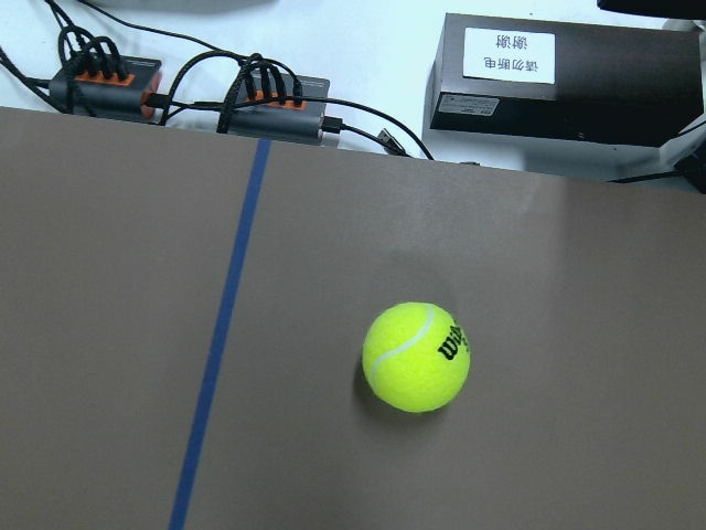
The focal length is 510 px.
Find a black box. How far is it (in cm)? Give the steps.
Pixel: (619, 85)
Edge pixels: (564, 139), (573, 23)
Size in the image = √((573 − 564)² + (139 − 23)²) = 116 px
Real size ≈ 10.1 cm
Distance from the camera = focal length × real size ÷ size in the image = 510 × 10.1 ÷ 116 = 44.4 cm
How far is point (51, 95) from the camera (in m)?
0.486
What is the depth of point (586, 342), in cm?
35.8
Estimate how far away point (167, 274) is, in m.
0.375
